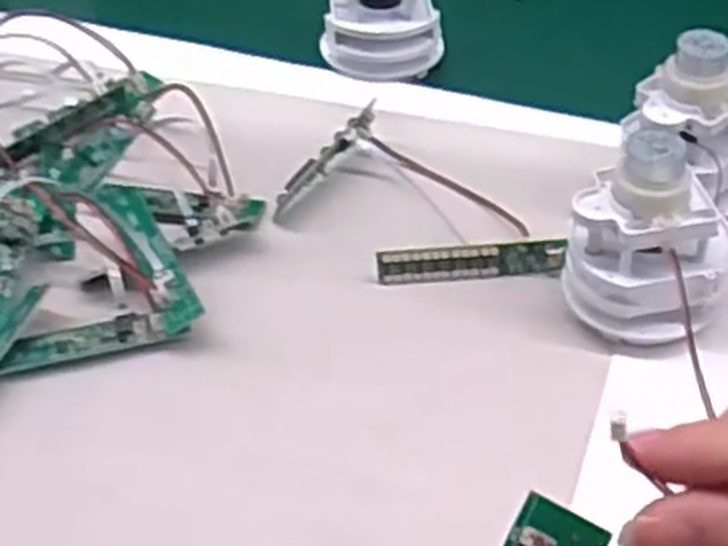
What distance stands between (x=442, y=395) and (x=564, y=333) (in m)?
0.06

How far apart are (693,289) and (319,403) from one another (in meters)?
0.17

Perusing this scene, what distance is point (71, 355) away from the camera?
0.44m

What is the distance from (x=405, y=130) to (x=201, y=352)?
16.2 cm

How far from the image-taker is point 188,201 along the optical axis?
495 mm

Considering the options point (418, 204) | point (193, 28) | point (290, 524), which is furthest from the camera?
point (193, 28)

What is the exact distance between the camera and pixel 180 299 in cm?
44.0

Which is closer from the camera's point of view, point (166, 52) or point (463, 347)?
point (463, 347)

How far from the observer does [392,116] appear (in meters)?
0.53

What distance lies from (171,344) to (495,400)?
14.3 cm

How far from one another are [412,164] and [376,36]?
10.4cm

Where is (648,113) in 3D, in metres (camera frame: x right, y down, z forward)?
(0.130, -0.073, 0.451)

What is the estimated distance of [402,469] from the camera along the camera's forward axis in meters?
0.40

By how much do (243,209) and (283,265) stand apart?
0.04m

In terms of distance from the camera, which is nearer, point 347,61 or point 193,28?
point 347,61

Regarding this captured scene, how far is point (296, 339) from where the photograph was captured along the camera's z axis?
448mm

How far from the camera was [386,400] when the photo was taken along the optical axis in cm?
42.7

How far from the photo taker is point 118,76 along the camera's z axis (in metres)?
0.59

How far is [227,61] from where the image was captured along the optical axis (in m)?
0.61

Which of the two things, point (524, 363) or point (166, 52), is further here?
point (166, 52)

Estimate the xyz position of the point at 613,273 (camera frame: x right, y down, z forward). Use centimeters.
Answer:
(10.3, 0.0, 40.5)

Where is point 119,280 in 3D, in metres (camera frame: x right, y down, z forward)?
(-0.105, 0.004, 0.451)

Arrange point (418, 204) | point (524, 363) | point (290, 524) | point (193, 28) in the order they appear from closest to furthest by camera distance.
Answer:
point (290, 524)
point (524, 363)
point (418, 204)
point (193, 28)
